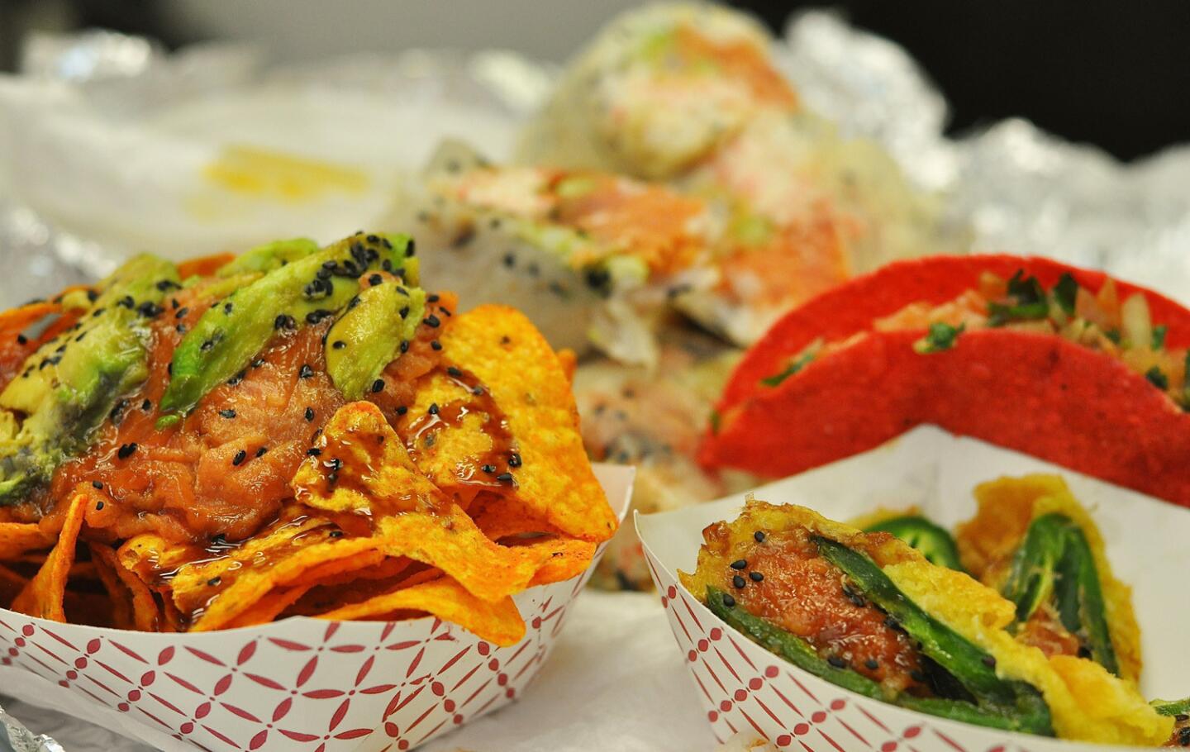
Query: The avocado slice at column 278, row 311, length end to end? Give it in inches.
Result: 2.7
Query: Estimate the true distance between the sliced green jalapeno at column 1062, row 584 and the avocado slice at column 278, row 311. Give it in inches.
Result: 8.0
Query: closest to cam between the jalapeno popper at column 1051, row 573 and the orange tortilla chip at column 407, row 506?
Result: orange tortilla chip
